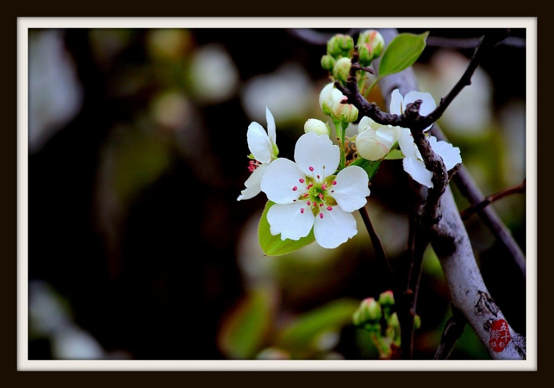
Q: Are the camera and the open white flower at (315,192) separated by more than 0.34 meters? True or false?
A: False
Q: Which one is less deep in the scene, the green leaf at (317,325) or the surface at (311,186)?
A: The surface at (311,186)
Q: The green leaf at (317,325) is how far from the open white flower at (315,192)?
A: 0.110 meters
